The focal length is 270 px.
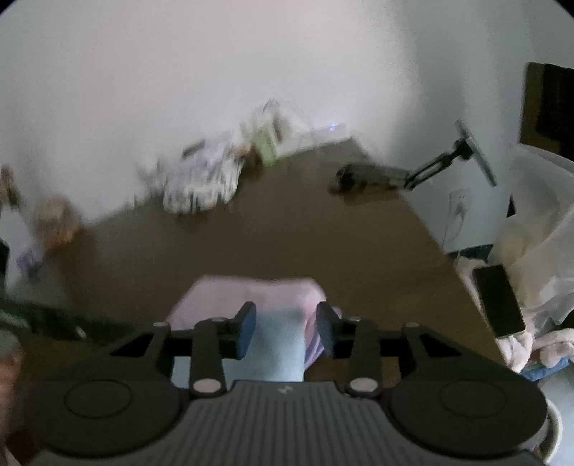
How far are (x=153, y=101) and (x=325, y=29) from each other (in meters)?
0.50

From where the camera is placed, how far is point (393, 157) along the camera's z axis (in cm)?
68.0

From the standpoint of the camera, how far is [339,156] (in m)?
0.51

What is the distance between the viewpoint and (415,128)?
0.63 metres

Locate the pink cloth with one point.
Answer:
(229,298)

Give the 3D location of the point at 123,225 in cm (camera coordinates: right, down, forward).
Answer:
(-43.7, -4.7, 61.4)

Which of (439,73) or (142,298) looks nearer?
(142,298)

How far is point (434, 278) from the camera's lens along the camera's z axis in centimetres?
20.1

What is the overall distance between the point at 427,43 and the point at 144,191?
928 millimetres

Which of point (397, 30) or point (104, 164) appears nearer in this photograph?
point (397, 30)

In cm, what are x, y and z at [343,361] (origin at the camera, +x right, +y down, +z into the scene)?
(3.9, 8.2, 17.0)

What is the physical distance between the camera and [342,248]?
274 millimetres

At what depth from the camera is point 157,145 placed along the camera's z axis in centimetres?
68.4

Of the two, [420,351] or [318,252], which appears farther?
[318,252]

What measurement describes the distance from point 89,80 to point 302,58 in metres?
0.66

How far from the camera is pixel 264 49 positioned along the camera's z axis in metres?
0.54

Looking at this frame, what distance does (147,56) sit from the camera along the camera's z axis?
1.735 ft

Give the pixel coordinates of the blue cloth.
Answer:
[276, 344]

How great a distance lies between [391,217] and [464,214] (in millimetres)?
651

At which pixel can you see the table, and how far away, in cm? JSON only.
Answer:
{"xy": [287, 236], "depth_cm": 32.4}
